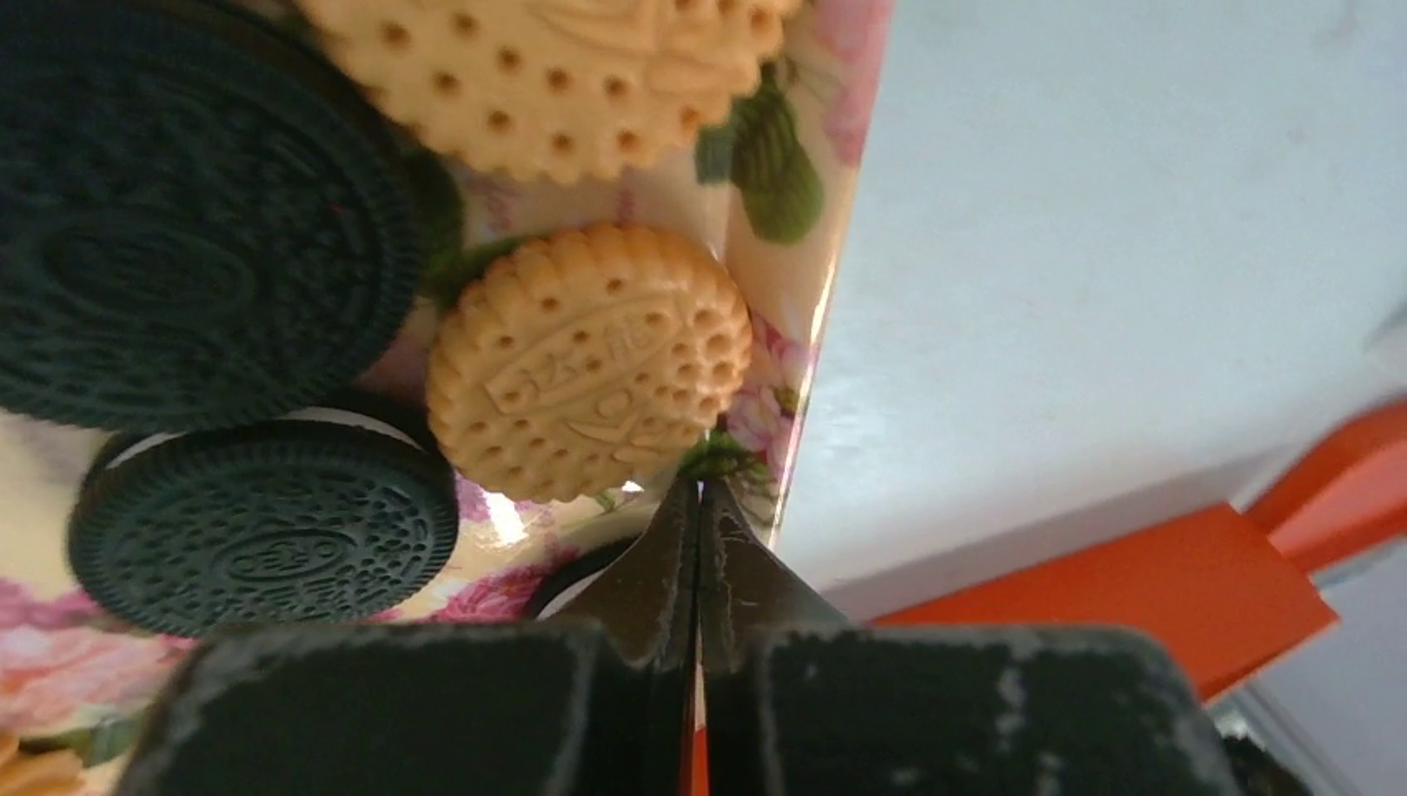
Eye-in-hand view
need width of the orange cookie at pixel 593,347 4.6 cm
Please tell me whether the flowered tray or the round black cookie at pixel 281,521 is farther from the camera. the flowered tray
